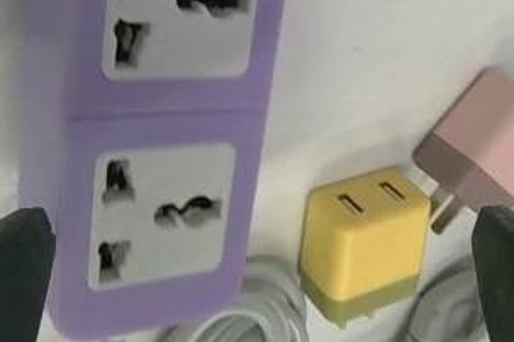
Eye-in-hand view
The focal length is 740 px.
Operator: Which is horizontally closer to the image's right edge, the yellow charger @ [367, 212] or the pink charger @ [486, 153]?
Robot: The pink charger.
Operator: Turning the camera which way, left or right, would succeed in moving the yellow charger @ [367, 212] toward the centre of the frame?
Robot: Right.
